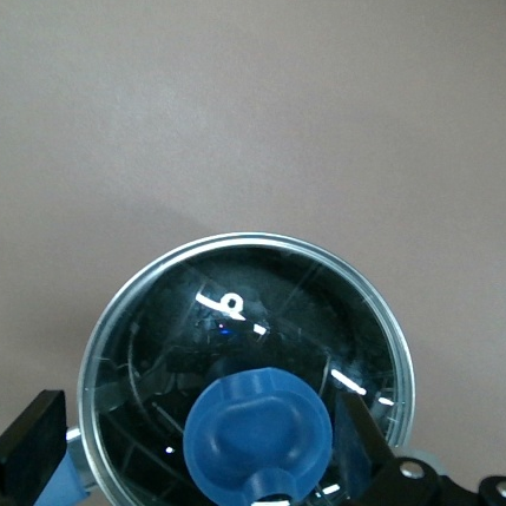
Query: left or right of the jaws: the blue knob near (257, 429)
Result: Right
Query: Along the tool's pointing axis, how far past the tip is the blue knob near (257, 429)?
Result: About 0.019 m
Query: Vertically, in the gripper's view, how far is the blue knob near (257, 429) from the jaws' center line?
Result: 0.022 m down
